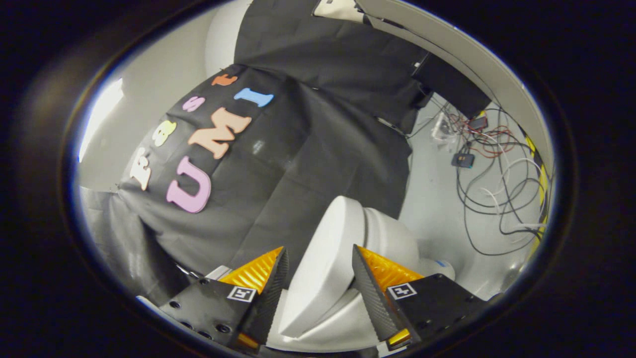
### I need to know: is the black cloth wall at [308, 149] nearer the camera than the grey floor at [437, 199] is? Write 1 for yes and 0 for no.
0

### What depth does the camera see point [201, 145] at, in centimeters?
78 cm

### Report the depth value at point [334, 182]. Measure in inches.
36 in

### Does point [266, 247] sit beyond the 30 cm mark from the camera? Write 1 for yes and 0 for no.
1

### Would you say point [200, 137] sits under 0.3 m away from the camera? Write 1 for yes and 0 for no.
0

